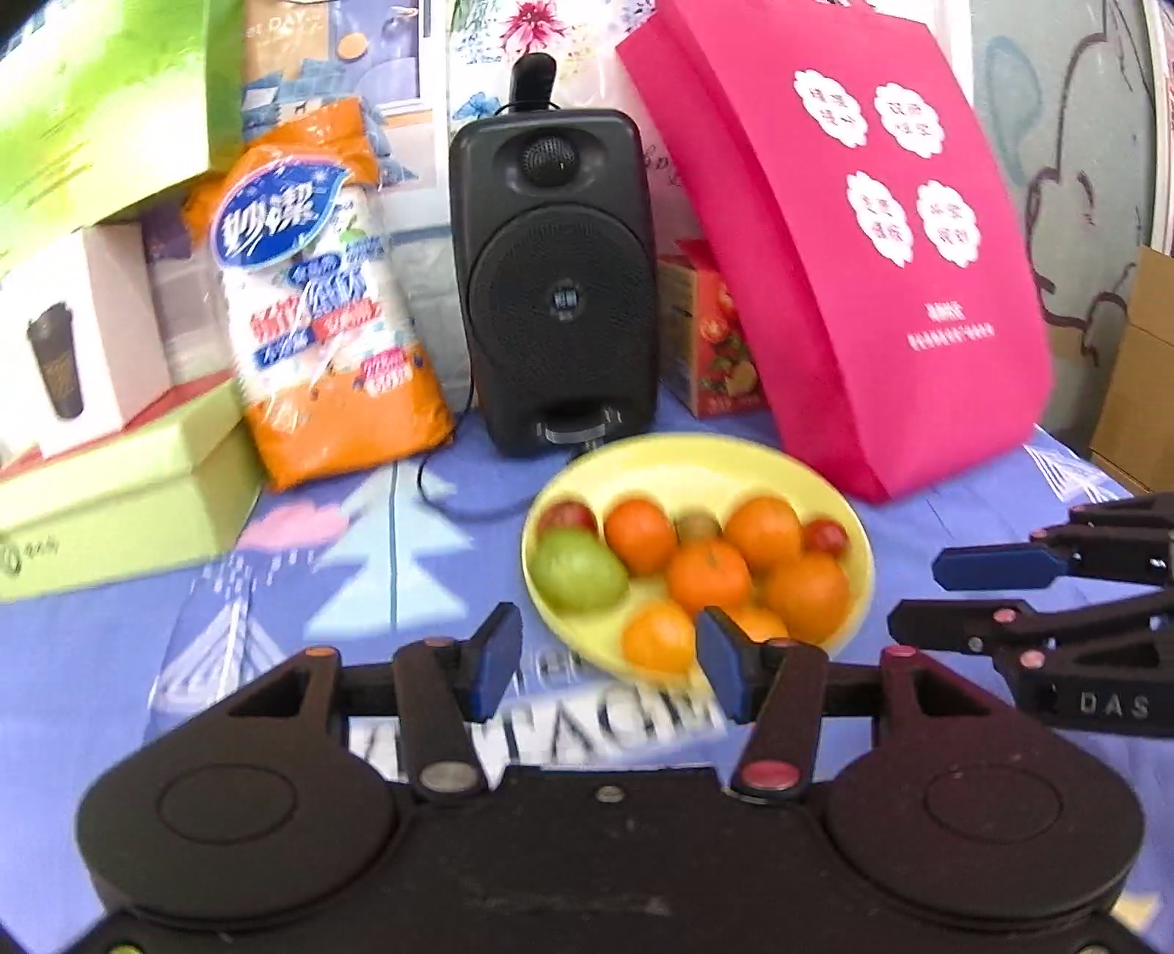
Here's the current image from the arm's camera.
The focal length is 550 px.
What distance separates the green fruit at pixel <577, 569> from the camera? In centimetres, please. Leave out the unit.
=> 24.7
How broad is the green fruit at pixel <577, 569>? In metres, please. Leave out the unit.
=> 0.046
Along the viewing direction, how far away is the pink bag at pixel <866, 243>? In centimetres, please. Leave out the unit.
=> 30.4
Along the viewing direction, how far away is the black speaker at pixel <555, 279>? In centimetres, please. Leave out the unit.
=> 31.5
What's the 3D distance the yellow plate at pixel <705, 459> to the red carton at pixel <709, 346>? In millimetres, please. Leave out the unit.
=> 92
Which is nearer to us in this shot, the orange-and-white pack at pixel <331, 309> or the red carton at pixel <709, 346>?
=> orange-and-white pack
